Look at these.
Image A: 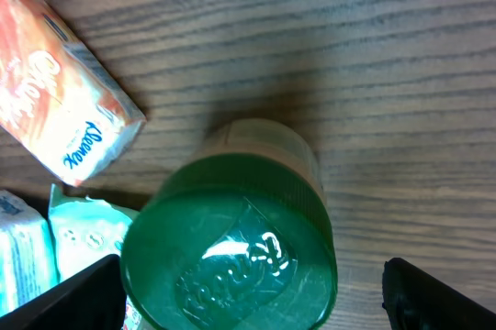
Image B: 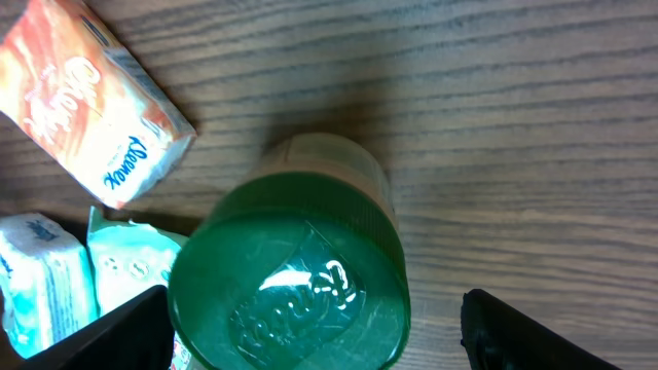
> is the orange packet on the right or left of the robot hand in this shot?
Left.
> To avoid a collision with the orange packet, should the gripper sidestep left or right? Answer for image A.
Right.
